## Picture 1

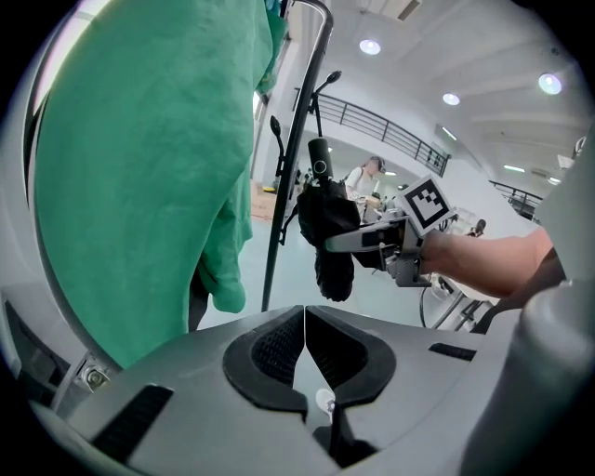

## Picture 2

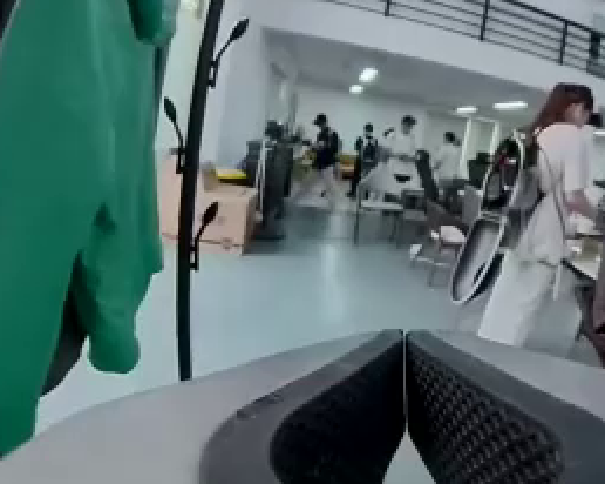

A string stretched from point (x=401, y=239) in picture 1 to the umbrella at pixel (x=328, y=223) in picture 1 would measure one hundred ten millimetres.
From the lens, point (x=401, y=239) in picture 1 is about one hundred seventy-seven millimetres away.
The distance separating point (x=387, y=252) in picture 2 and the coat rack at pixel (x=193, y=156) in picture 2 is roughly three thousand ninety-six millimetres.
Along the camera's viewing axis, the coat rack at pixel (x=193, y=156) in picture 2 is five hundred twenty-nine millimetres out.
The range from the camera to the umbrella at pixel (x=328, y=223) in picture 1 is two hundred eight millimetres.
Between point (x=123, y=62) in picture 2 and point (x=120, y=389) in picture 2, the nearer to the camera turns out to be point (x=123, y=62) in picture 2.
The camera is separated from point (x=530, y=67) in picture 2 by four thousand forty-four millimetres.
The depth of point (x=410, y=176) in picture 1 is three thousand nine hundred eighty-eight millimetres.
